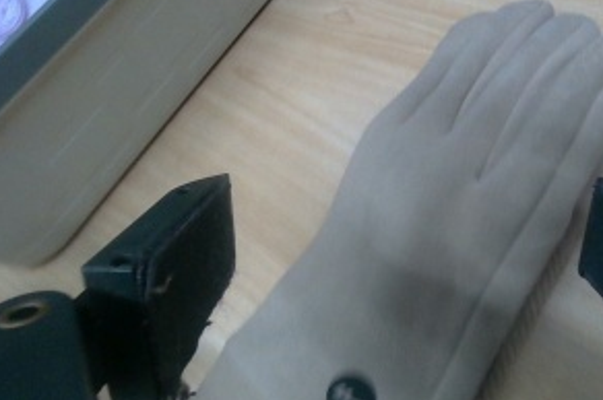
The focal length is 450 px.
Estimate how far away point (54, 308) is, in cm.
6.2
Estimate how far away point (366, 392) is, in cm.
13.5
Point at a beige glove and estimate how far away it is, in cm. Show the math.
Location: (364, 349)
Edges: (341, 184), (520, 302)
Span in pixels = √((520 − 341)² + (302 − 184)²) = 214 px
Real span ≈ 7.3 cm
Distance from the camera = focal length × real span ÷ span in pixels = 450 × 7.3 ÷ 214 = 15.4 cm
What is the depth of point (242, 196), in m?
0.221
